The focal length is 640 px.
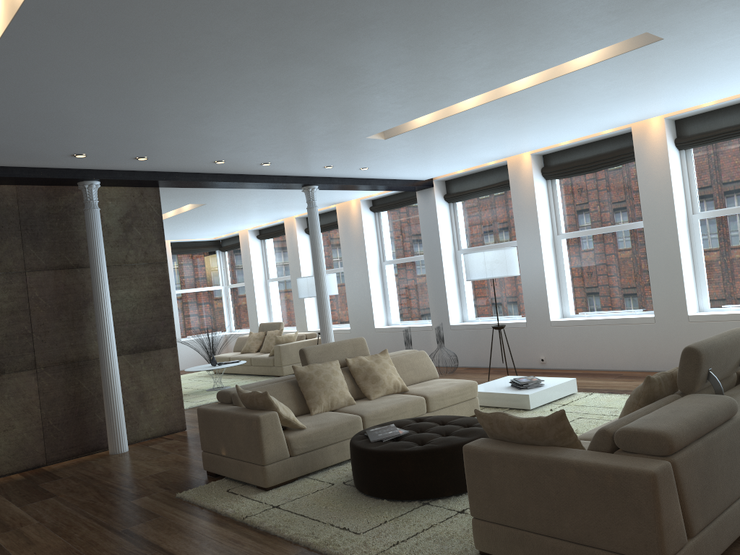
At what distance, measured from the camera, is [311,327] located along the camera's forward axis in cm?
1312

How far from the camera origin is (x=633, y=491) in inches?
103

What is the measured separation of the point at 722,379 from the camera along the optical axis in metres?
3.68

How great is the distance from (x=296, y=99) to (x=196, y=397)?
626 centimetres

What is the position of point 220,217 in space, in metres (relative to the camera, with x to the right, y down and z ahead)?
(-2.72, -1.10, 11.64)

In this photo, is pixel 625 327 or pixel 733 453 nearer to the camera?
pixel 733 453

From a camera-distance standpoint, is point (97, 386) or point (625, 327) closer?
point (97, 386)

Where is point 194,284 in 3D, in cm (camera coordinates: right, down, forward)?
(-426, 17, 1552)

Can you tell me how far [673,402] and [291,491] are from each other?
9.03ft

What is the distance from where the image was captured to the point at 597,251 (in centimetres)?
861

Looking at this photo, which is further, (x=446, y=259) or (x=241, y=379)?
(x=241, y=379)

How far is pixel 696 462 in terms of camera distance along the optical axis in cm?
283

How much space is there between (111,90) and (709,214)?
21.6 ft

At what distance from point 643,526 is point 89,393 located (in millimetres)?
5966

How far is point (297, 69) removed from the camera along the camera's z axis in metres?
4.42

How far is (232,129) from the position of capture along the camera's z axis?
19.0 ft

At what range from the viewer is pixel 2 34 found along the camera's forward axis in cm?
338

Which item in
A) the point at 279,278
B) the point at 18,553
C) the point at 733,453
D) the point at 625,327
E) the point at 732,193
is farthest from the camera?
the point at 279,278

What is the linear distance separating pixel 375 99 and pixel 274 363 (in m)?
6.99

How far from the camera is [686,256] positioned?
7.59 metres

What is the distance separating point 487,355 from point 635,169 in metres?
3.39

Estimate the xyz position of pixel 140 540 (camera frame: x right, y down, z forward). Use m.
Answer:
(-1.47, 1.69, 4.11)

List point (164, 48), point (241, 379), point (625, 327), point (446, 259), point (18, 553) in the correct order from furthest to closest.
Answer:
1. point (241, 379)
2. point (446, 259)
3. point (625, 327)
4. point (18, 553)
5. point (164, 48)
